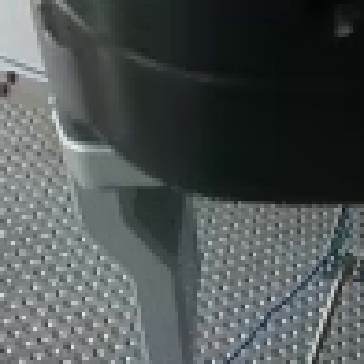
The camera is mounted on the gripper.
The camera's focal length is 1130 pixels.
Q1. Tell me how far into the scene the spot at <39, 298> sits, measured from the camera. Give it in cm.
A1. approx. 84.3 centimetres

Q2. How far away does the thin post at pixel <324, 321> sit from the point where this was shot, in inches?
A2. approx. 30.4 inches

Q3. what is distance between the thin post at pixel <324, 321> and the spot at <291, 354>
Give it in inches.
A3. approx. 3.2 inches

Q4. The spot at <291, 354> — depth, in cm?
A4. approx. 84.4 centimetres

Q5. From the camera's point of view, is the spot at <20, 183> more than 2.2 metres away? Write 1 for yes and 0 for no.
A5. 0

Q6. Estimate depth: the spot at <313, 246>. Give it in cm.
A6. approx. 98.8 centimetres

